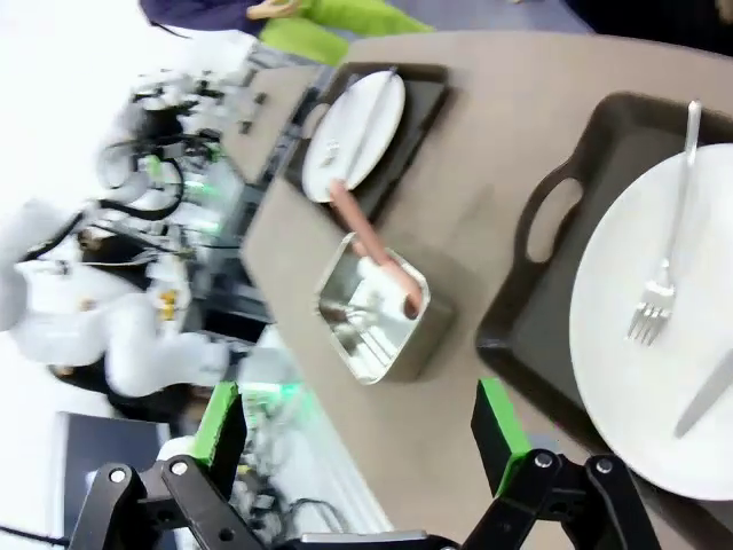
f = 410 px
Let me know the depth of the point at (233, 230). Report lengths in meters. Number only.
1.890

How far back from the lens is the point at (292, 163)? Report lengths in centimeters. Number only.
89.1

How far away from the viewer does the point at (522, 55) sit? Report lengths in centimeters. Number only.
45.2

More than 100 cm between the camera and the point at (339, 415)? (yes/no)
No.

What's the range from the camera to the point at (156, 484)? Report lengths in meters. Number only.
0.090

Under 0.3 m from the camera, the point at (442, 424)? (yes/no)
No.

